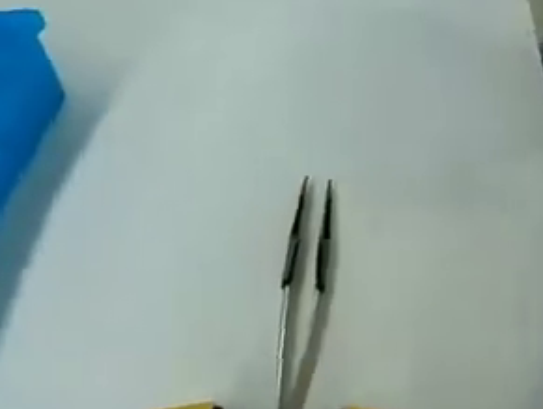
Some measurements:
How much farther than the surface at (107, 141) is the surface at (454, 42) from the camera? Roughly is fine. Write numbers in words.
Three centimetres
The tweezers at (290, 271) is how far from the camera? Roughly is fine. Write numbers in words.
Fourteen centimetres
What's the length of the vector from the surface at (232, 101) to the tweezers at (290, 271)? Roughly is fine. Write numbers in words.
Nine centimetres
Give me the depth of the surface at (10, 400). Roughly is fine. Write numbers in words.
Twelve centimetres
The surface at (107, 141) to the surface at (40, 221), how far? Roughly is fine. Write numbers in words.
Five centimetres
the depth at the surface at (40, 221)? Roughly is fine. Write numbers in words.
Fifteen centimetres
